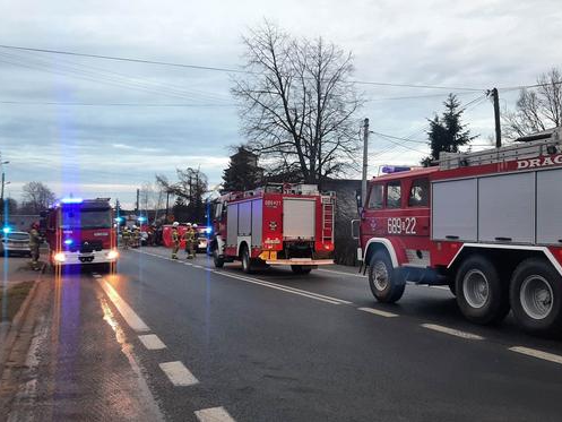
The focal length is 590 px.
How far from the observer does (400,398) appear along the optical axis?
16.9 ft

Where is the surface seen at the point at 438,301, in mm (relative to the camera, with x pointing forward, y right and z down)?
(11484, 3087, 1777)

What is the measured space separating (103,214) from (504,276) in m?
15.1

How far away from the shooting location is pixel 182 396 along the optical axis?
5.40 meters

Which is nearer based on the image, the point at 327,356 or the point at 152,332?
the point at 327,356

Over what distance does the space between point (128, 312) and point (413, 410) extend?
6859 mm

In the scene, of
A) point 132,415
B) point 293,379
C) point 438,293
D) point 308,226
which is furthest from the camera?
point 308,226

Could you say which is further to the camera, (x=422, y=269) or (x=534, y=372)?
(x=422, y=269)

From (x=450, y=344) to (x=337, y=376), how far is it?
2.07 m

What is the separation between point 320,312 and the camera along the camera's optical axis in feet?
33.3

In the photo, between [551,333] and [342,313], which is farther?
[342,313]

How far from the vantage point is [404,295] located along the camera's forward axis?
40.9 feet

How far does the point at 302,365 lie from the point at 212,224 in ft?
58.7

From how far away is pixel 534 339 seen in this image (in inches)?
296

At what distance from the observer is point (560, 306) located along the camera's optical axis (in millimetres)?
7182

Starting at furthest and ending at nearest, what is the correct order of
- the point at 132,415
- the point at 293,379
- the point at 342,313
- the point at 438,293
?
the point at 438,293, the point at 342,313, the point at 293,379, the point at 132,415

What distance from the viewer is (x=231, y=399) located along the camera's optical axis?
17.3 feet

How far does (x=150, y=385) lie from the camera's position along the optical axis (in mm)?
5823

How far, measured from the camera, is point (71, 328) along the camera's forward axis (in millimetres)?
9162

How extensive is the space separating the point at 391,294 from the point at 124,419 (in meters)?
6.86

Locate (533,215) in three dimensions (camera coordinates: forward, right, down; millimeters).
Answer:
(7656, 3330, 60)

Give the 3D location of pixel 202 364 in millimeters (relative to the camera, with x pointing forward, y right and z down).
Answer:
(6555, -852, 1686)

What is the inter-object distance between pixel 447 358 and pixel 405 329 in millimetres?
1766
